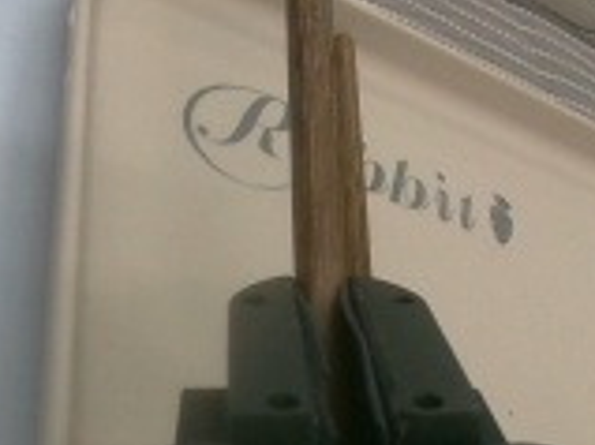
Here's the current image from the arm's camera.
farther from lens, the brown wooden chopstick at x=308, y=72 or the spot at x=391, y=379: the brown wooden chopstick at x=308, y=72
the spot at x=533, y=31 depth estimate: 13.1 in
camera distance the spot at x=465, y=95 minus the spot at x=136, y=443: 5.1 in
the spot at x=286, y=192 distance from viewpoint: 7.0 in
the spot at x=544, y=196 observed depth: 9.8 in
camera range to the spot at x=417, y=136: 8.9 in
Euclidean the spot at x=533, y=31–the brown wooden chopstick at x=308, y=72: 9.0 in
